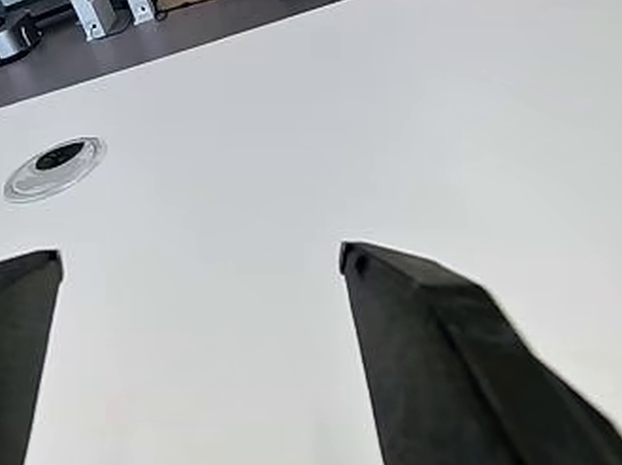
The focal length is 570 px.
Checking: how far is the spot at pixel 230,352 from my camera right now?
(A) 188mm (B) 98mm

A

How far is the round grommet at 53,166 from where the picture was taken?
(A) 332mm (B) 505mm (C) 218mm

A

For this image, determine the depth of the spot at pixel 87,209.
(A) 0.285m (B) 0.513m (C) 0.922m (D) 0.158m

A

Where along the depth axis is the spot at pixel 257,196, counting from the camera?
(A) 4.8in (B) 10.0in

B

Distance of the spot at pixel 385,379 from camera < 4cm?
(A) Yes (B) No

B

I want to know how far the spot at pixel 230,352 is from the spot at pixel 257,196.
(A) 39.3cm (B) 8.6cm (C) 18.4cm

B

